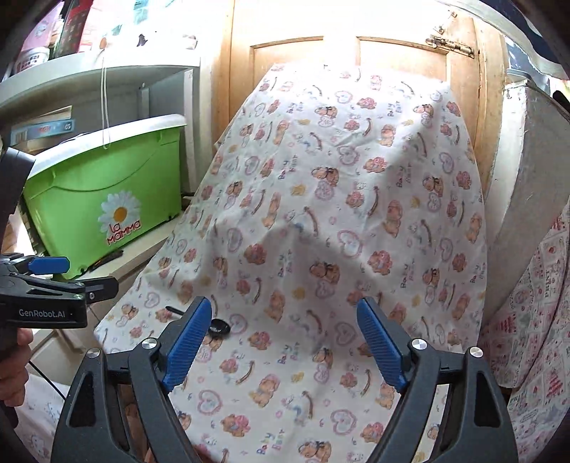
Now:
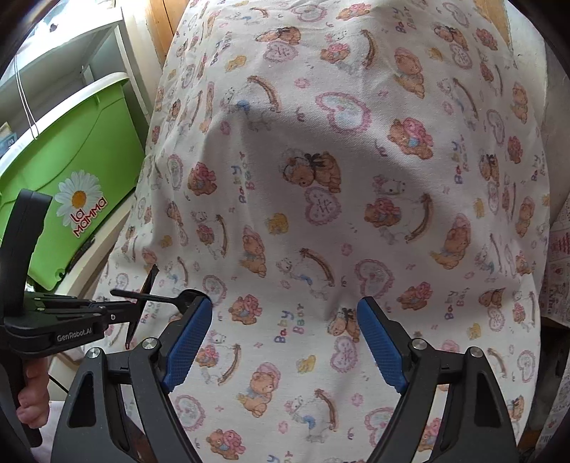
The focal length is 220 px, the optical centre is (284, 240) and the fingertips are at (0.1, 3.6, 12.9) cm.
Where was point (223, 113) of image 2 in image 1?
[285, 224]
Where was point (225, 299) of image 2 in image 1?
[245, 331]
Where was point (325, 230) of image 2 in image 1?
[323, 302]
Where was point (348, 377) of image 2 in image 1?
[322, 388]
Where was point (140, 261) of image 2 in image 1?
[175, 289]
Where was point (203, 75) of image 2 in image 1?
[268, 178]
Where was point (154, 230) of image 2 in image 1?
[199, 271]
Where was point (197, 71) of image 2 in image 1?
[261, 168]
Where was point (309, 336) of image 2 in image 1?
[300, 361]
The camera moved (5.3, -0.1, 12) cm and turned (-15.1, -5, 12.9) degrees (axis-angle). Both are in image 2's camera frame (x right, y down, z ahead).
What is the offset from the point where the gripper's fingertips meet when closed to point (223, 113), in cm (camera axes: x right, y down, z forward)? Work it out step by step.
Same point in image 1: (285, 224)
Lens distortion: too large to triangulate
Estimated depth ≈ 13.0 cm
Right of the camera ≈ -4.2 cm
Down from the camera ≈ -8.8 cm
Offset = (right, down, depth) − fingertips = (-4.2, -8.8, 13.0) − (0.1, 3.6, 12.9) = (-4.3, -12.4, 0.1) cm
Between the fingers? no
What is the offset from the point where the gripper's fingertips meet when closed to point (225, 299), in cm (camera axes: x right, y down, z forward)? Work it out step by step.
Same point in image 1: (245, 331)
Lens distortion: small
Without the rotation = (245, 331) rotated by (15.1, 5, -12.9) degrees = (280, 272)
Parallax in x = 280 − 225 = 55 px
Pixels from centre = 280 − 284 = -4 px
Depth = (focal length × move right − pixels from centre × move ahead) ÷ parallax = (220 × 5.3 − (-4) × 12) ÷ 55 = (1166 − (-48)) ÷ 55 = 1214 ÷ 55 = 22.1 cm
Right of the camera ≈ -6.3 cm
Down from the camera ≈ 6.3 cm
Offset = (right, down, depth) − fingertips = (-6.3, 6.3, 22.1) − (0.1, 3.6, 12.9) = (-6.4, 2.7, 9.2) cm
Between the fingers? no
